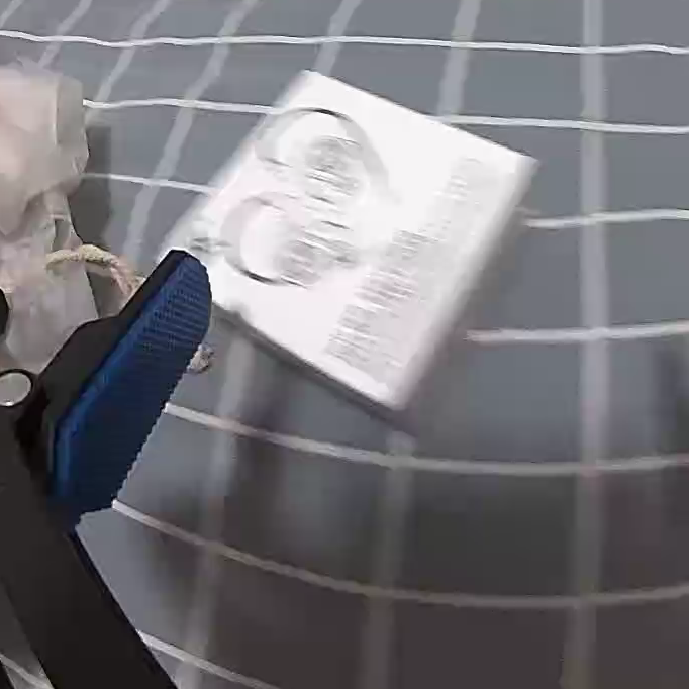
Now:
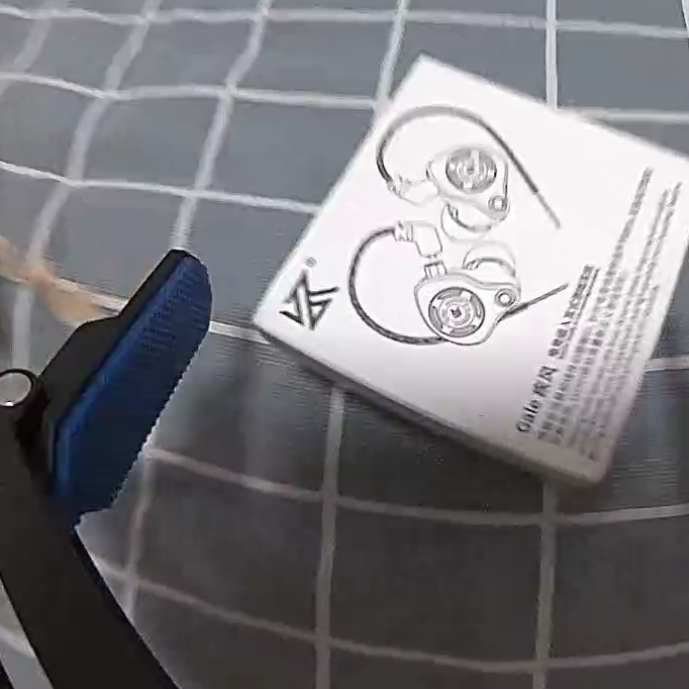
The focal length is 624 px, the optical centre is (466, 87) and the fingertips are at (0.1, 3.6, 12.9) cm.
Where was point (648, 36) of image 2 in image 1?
[558, 52]
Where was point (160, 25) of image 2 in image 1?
[144, 49]
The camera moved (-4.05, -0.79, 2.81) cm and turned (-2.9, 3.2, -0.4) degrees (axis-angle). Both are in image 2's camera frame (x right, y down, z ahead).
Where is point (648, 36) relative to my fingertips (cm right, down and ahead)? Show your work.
Match in image 1: (558, 52)
Lens distortion: small
With the camera's turn undone = (558, 52) rotated by (2.9, -3.2, 0.4) degrees = (523, 21)
Parallax in x = 523 - 648 = -125 px
Pixels from centre = 523 - 466 = 57 px
Depth = (focal length * move right - pixels from centre * move ahead) / parallax = (624 * (-4.05) - 57 * 2.81) / (-125) = (-2527.2 - 160.17) / (-125) = -2687.37 / (-125) = 21.5 cm
Right of the camera ~ 6.5 cm
Down from the camera ~ -1.8 cm
Offset = (right, down, depth) - fingertips = (6.5, -1.8, 21.5) - (0.1, 3.6, 12.9) = (6.4, -5.4, 8.6) cm
Between the fingers? no
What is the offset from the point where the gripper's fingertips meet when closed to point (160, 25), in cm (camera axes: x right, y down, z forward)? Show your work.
Match in image 1: (144, 49)
Lens distortion: too large to triangulate
Estimated depth ~ 21.0 cm
Right of the camera ~ -11.3 cm
Down from the camera ~ -2.3 cm
Offset = (right, down, depth) - fingertips = (-11.3, -2.3, 21.0) - (0.1, 3.6, 12.9) = (-11.4, -5.9, 8.1) cm
Between the fingers? no
